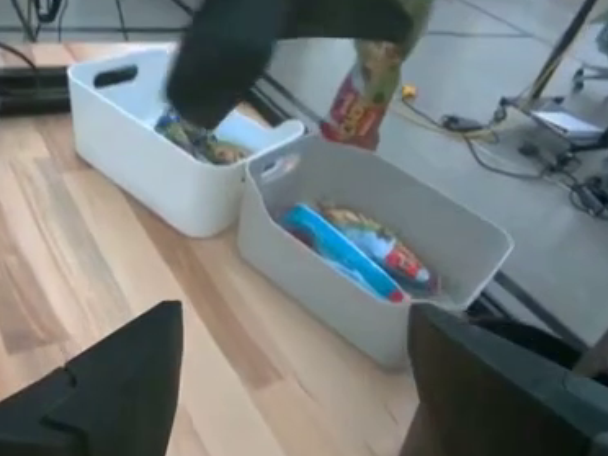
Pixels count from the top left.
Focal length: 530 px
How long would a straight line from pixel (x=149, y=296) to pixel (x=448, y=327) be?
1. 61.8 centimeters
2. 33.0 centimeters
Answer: 2. 33.0 centimeters
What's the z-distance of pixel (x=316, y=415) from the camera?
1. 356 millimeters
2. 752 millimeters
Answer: 1. 356 millimeters
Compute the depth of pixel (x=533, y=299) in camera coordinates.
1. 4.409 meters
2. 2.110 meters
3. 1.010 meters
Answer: 2. 2.110 meters
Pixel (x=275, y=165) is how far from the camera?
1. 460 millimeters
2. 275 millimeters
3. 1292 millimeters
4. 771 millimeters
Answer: 1. 460 millimeters
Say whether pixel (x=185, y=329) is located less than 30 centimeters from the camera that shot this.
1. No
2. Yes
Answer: 1. No
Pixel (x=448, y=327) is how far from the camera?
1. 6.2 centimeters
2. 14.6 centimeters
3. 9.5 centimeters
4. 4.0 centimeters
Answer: 3. 9.5 centimeters
